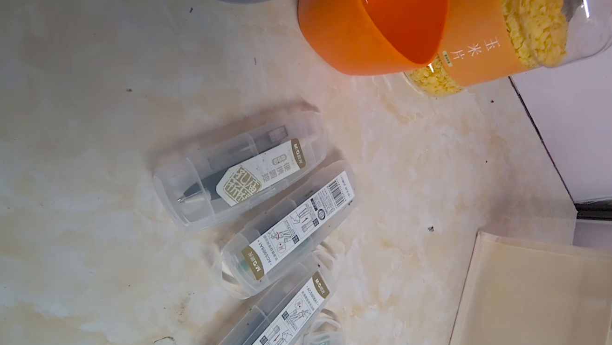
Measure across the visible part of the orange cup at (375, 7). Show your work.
True size ≈ 12.3 cm
Edges: (298, 7), (448, 7)
Size in pixels = 448 − 298 = 150 px
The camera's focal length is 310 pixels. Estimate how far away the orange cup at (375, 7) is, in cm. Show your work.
Distance = focal length × true size ÷ size in pixels = 310 × 12.3 ÷ 150 = 25.4 cm
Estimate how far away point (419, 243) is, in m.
0.37
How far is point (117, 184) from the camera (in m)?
0.18
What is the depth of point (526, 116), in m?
0.56
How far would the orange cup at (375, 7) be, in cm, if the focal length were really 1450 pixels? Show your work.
Distance = focal length × true size ÷ size in pixels = 1450 × 12.3 ÷ 150 = 118.9 cm
